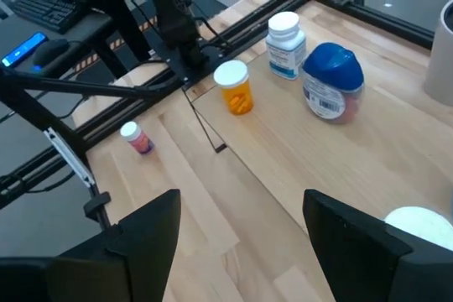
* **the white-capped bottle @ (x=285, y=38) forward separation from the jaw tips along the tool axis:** 29.0 centimetres
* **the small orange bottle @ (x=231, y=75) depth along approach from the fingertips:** 26.9 centimetres
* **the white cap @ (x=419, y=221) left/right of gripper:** right
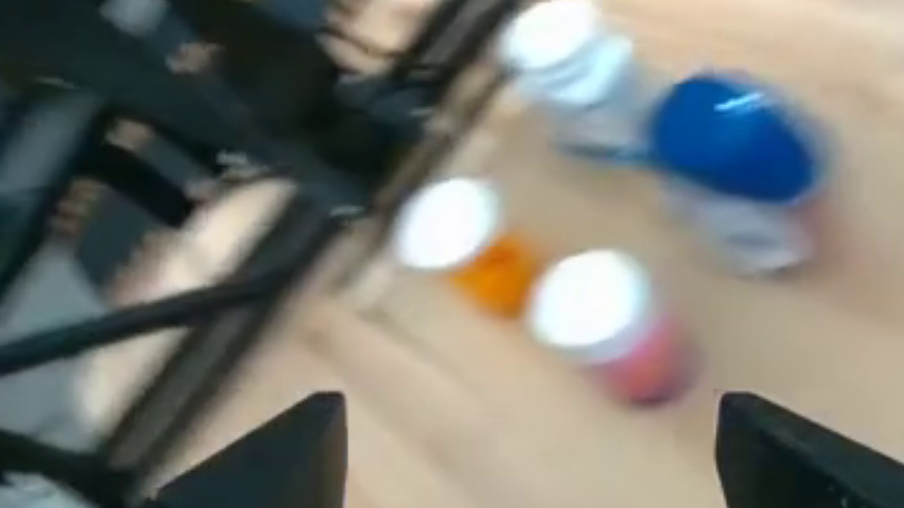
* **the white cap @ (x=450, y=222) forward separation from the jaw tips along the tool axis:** 25.9 centimetres
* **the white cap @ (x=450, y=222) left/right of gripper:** left
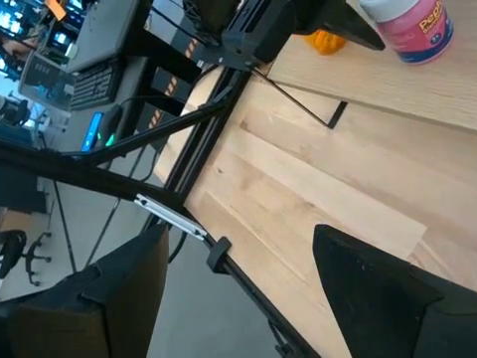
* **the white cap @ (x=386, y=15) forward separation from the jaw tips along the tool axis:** 13.8 centimetres
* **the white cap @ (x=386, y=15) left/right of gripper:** right
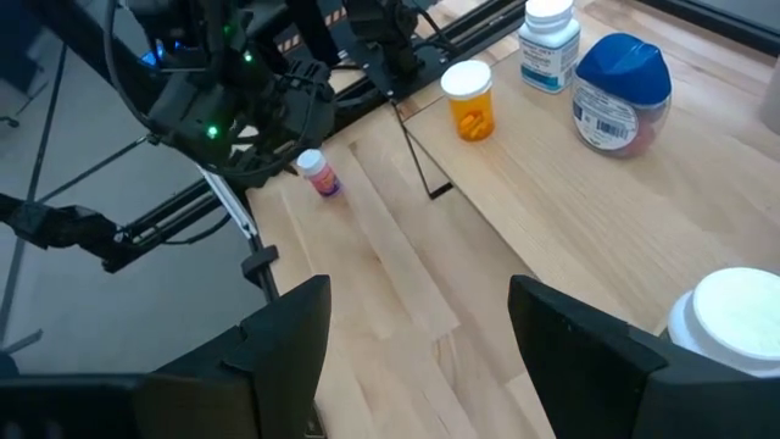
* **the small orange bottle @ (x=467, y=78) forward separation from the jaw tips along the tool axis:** 28.2 centimetres
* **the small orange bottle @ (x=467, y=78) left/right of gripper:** right
